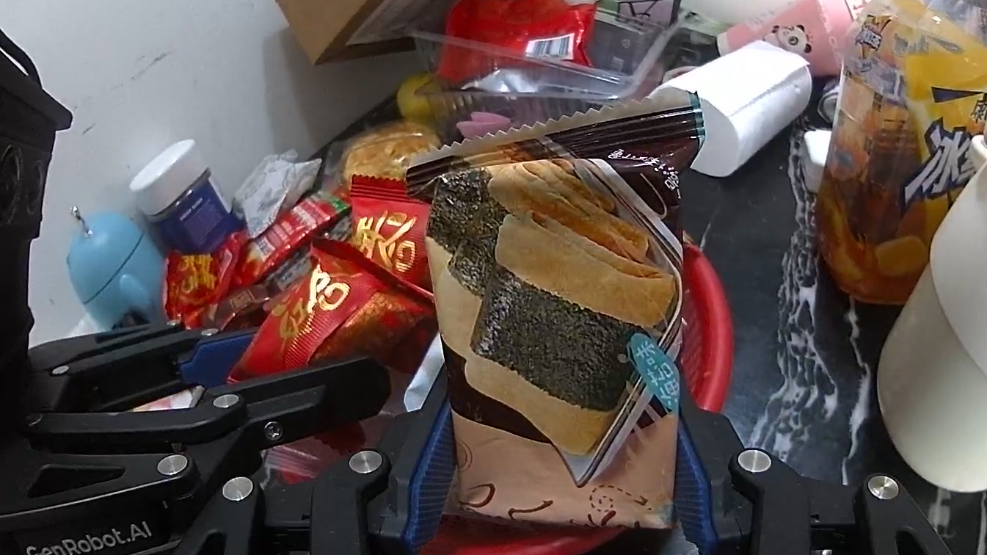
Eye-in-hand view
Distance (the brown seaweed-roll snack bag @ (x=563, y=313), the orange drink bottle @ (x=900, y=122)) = 152 mm
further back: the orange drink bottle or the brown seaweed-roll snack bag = the orange drink bottle
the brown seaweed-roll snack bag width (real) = 51 mm
